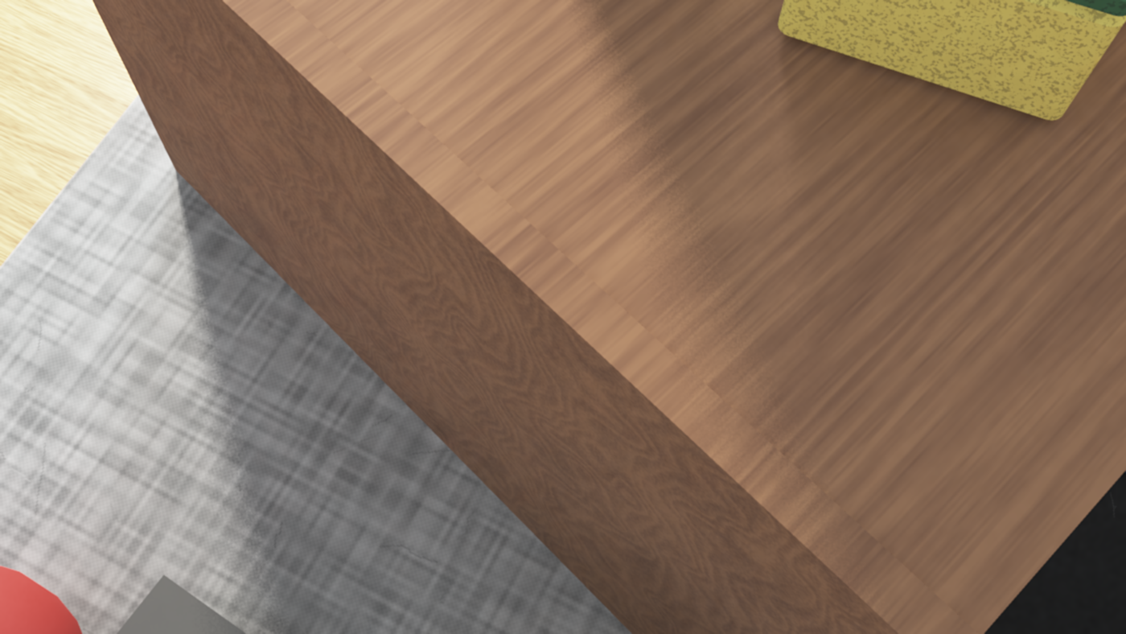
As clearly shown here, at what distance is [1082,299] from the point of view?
0.790ft

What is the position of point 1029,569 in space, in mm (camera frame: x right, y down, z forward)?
(80, 44, 219)

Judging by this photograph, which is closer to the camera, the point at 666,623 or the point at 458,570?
the point at 666,623

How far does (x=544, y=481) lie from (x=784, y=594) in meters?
0.103

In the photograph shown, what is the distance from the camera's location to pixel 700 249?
0.244 m

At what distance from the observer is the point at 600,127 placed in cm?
25.5

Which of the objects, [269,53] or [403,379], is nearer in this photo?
[269,53]

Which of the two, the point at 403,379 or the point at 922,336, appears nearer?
the point at 922,336

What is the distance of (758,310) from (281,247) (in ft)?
0.661

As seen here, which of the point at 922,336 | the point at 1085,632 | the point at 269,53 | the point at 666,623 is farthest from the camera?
the point at 1085,632

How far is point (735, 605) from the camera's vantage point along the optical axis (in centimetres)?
27.7

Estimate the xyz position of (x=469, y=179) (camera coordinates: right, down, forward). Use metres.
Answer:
(-0.018, -0.027, 0.249)

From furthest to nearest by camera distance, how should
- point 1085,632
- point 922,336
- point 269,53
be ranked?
point 1085,632 → point 269,53 → point 922,336

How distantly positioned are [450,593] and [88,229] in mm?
180

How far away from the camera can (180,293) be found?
1.405 feet

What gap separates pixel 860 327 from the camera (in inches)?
9.34

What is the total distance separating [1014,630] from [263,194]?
25.4cm

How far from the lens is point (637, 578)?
0.330 metres

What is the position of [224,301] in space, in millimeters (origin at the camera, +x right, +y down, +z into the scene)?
(-114, -5, 427)

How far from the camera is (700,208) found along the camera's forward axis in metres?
0.247

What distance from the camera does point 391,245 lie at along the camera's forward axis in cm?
29.5

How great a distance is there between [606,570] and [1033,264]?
0.156 metres

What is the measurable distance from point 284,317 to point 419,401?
2.52 inches
